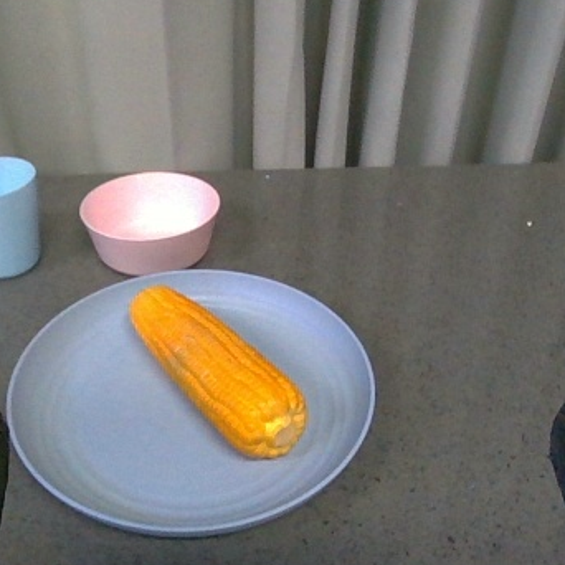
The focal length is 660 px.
Measured across, the plate comes to 21.8 cm.
For the corn, the width is 4.8 cm.
